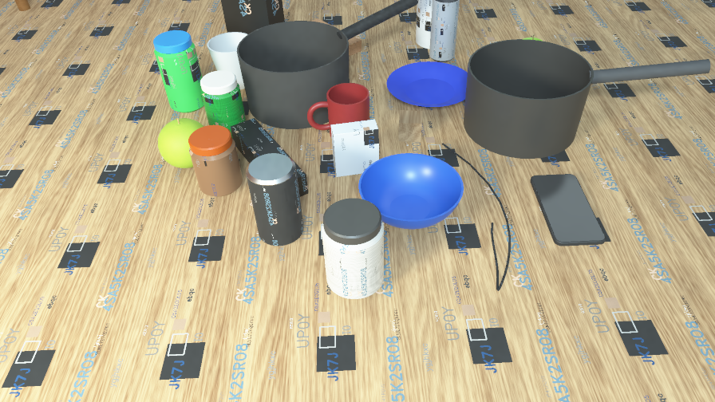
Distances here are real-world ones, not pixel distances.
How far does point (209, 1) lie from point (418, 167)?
0.874 metres

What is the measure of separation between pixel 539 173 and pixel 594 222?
5.24 inches

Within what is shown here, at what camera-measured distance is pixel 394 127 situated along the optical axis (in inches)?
40.31

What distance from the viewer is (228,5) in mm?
1140

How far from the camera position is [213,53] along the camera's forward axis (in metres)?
1.080

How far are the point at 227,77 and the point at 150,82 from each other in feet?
0.968

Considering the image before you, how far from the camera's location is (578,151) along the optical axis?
3.135ft

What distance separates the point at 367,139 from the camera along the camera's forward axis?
88.5 cm

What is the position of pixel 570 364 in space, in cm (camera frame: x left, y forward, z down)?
(-24.7, 66.0, 18.9)

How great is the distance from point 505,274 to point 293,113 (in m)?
0.469

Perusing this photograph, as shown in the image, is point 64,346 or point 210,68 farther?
point 210,68

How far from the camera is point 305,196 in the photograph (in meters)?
0.892

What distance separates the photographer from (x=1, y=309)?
0.746m

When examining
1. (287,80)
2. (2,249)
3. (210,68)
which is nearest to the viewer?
(2,249)

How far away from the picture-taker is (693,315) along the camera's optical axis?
70.5 centimetres

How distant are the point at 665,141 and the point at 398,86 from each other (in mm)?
479

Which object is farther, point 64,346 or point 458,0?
point 458,0

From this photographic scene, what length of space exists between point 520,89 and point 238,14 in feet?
1.877

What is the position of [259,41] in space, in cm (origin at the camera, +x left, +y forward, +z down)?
(18.6, 108.9, -30.3)

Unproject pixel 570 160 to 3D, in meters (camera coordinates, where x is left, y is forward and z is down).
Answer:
(-0.350, 0.937, -0.066)

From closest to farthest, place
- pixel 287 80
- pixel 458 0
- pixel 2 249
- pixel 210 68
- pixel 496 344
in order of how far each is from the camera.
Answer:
pixel 496 344 → pixel 2 249 → pixel 287 80 → pixel 458 0 → pixel 210 68

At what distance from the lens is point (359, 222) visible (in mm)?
679
